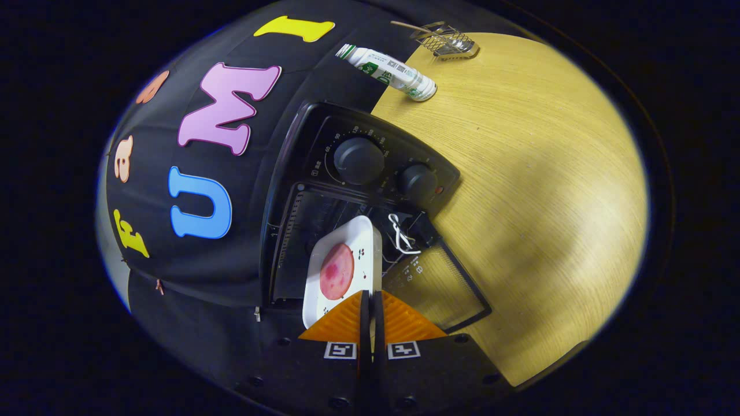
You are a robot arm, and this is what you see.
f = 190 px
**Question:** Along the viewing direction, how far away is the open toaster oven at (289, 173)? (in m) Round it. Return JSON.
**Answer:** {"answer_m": 0.12}

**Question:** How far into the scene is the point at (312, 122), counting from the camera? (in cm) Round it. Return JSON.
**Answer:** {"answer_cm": 11}

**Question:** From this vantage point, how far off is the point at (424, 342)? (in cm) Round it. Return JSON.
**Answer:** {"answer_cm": 6}

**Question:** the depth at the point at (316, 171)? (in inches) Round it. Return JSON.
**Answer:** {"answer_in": 5}

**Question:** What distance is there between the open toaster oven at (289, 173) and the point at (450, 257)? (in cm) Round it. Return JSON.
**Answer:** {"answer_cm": 19}

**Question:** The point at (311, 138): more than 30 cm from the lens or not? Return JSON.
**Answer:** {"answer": false}

